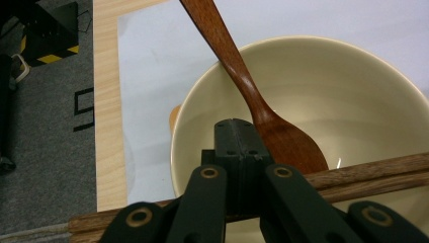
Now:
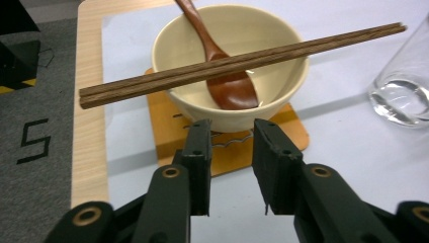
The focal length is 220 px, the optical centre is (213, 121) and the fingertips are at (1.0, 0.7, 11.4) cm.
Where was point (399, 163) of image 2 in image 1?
out of view
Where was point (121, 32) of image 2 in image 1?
[141, 44]
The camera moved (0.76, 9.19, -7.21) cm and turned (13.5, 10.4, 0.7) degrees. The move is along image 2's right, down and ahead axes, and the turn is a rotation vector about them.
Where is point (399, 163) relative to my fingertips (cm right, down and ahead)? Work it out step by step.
In image 1: out of view, so can't triangulate
Depth by eye ≈ 19.4 cm
Right of the camera = (x − centre x) × depth ÷ focal length = (399 − 213) × 19.4 ÷ 220 = 16.4 cm
Down from the camera = (y − centre y) × depth ÷ focal length = (163 − 121) × 19.4 ÷ 220 = 3.7 cm
From the fingertips = (right, down, depth) − fingertips = (16.4, 3.7, 19.4) − (1.0, 0.7, 11.4) = (15.4, 3.0, 8.0) cm
Would closing now pinch that exact spot? no
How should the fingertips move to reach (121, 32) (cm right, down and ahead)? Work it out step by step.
In image 1: (141, 44)
Lens distortion: small
Without the rotation = (141, 44) rotated by (-13.5, -10.4, -0.7) degrees = (98, 96)
Shift in y = 96 − 32 = 64 px
Pixels from centre = 96 − 121 = -25 px
Depth = (focal length × move down − pixels from centre × move ahead) ÷ shift = (220 × 9.19 − (-25) × (-7.21)) ÷ 64 = (2021.8 − 180.25) ÷ 64 = 1841.55 ÷ 64 = 28.8 cm
Right of the camera ≈ -12.1 cm
Down from the camera ≈ -11.8 cm
From the fingertips = (right, down, depth) − fingertips = (-12.1, -11.8, 28.8) − (1.0, 0.7, 11.4) = (-13.1, -12.5, 17.4) cm
Would closing now pinch that exact spot? no
